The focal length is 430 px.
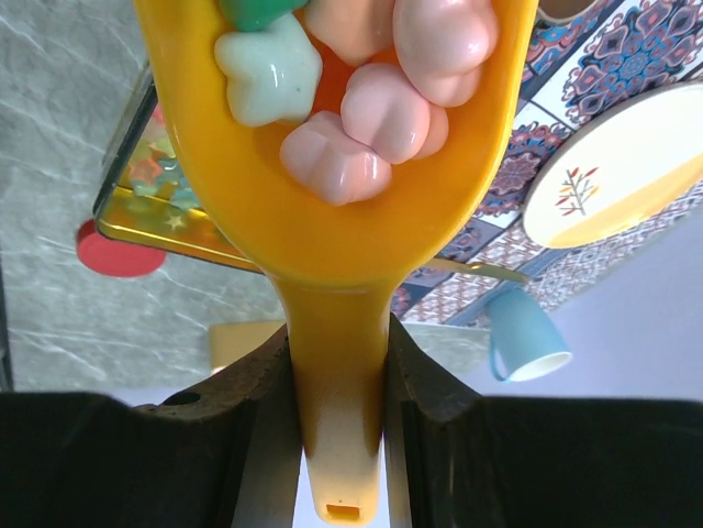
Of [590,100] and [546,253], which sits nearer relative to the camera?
[590,100]

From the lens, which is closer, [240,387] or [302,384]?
[240,387]

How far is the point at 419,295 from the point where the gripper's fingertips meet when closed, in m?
0.396

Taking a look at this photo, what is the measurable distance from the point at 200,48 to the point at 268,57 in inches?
0.45

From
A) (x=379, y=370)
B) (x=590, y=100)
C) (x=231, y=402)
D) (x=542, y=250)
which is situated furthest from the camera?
(x=542, y=250)

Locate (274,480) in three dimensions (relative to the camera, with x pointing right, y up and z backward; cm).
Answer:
(-1.7, -4.2, -8.3)

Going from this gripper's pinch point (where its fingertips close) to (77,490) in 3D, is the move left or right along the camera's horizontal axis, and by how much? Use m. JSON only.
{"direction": "left", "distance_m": 0.016}

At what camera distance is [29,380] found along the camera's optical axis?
0.468 m

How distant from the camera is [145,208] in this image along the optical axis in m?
0.286

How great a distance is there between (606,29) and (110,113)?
32.8 cm

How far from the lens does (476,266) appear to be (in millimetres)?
512

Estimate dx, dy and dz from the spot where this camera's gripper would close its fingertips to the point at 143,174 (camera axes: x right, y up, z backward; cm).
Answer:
(-13.6, 7.6, -13.1)

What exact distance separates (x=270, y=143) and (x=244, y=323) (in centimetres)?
42.7

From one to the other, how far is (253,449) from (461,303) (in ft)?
1.784

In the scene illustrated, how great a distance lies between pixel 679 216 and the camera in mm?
543

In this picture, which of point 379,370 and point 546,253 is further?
point 546,253

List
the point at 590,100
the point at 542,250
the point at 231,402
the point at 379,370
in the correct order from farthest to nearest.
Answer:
the point at 542,250, the point at 590,100, the point at 379,370, the point at 231,402

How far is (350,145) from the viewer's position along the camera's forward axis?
8.4 centimetres

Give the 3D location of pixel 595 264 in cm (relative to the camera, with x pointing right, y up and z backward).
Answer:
(32.9, -0.3, -59.7)

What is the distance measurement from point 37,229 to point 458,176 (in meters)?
0.338

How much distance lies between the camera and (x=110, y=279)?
1.222 feet

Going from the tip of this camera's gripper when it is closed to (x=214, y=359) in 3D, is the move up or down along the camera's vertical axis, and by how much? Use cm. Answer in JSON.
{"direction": "down", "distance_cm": 8.5}

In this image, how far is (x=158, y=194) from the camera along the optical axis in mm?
297

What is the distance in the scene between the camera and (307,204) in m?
0.087

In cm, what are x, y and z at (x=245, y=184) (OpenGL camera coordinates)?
(-2.2, 1.5, -8.4)

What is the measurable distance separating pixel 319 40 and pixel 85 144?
0.815ft

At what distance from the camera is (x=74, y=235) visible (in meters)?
0.323
